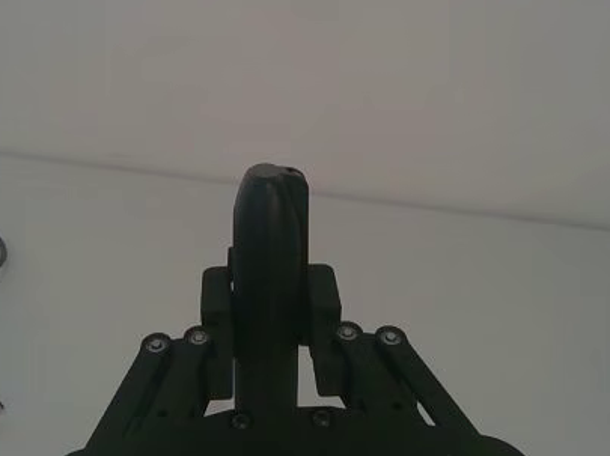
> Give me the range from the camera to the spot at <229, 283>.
166mm.
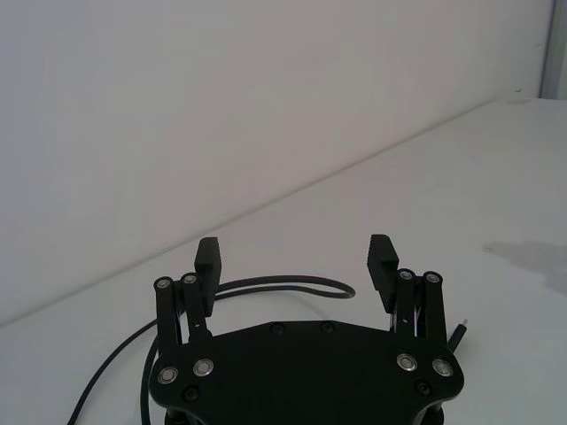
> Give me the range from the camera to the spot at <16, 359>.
361mm.
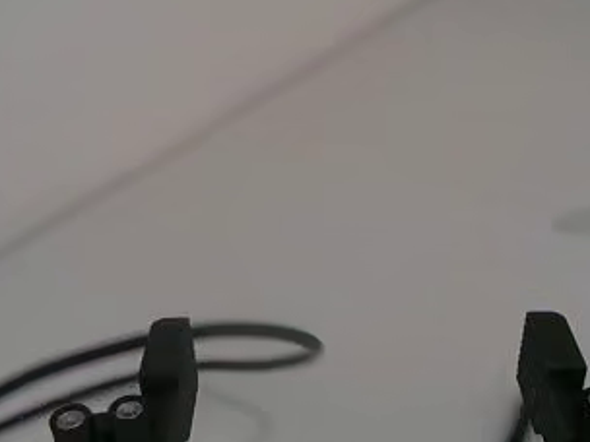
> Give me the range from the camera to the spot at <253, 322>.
359mm.
